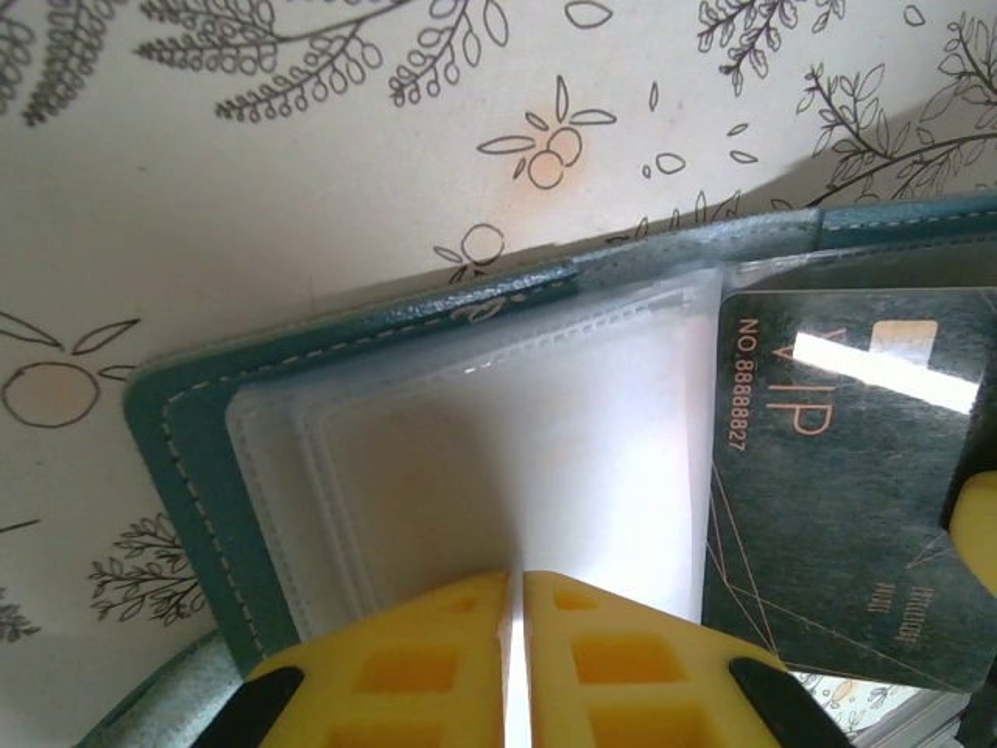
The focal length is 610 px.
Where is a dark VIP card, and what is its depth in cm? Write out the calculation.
Location: (841, 468)
Edge pixels: (712, 490), (958, 490)
Apparent size = 958 - 712 = 246 px
Actual size ≈ 3.9 cm
Distance = focal length * actual size / apparent size = 610 * 3.9 / 246 = 9.7 cm
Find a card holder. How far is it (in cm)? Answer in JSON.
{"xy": [187, 452], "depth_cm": 7.0}
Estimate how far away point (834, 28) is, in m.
0.091
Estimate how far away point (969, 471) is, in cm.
9.6
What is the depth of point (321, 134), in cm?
6.7
